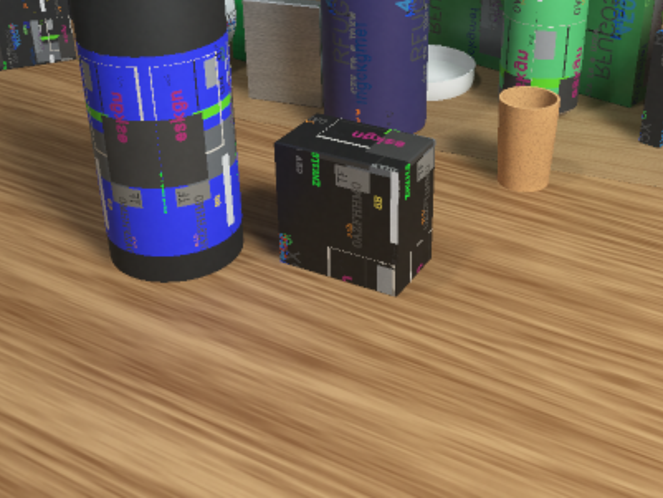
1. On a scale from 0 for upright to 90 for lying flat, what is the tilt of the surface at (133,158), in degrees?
0
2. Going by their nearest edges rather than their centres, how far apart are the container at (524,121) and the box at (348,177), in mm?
86
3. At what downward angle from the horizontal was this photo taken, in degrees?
32
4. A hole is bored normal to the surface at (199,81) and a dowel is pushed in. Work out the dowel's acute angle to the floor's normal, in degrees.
90
